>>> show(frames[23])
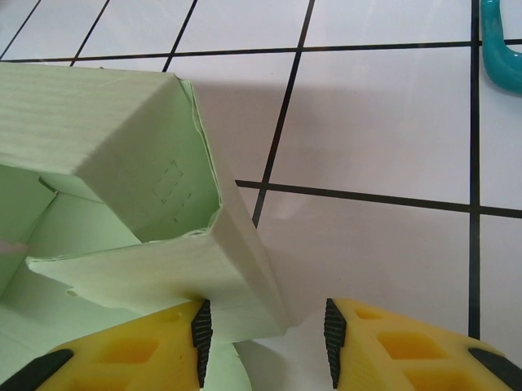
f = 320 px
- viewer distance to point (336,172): 167 mm
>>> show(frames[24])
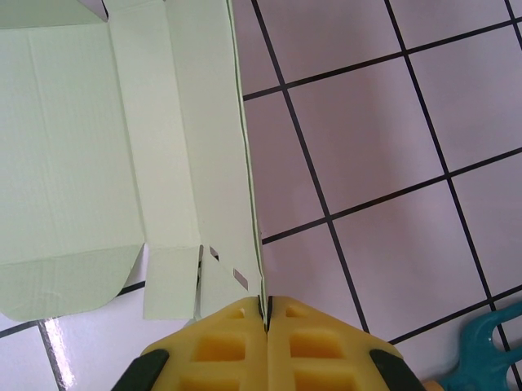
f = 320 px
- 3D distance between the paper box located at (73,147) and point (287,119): 142 mm
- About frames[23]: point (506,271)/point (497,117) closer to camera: Point (506,271)
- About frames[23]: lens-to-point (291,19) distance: 224 mm
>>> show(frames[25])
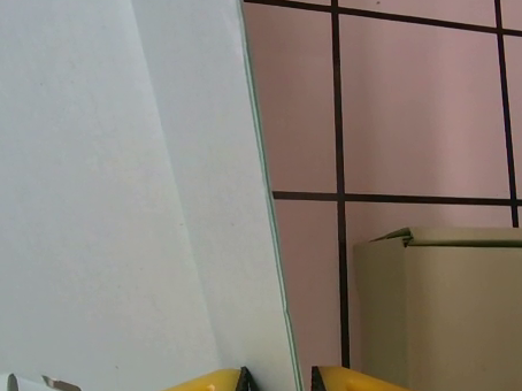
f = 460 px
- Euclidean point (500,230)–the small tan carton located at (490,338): 46 mm
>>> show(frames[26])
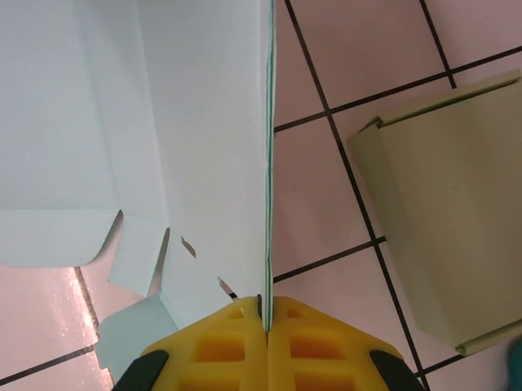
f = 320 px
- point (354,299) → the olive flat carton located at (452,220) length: 85 mm
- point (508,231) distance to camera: 196 mm
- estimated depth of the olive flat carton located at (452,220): 194 mm
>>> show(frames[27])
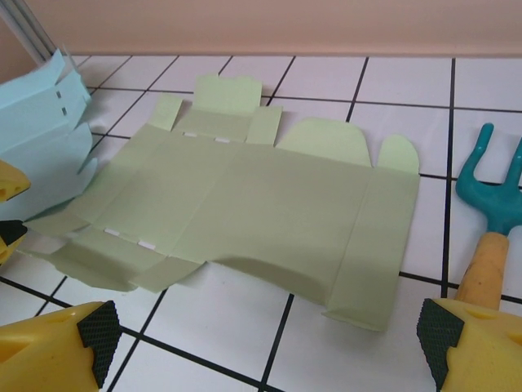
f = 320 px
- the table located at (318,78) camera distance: 409 mm
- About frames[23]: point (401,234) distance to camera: 146 mm
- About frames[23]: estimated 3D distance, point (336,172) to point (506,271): 83 mm
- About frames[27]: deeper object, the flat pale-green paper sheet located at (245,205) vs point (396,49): Point (396,49)
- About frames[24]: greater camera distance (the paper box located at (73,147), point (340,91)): Point (340,91)
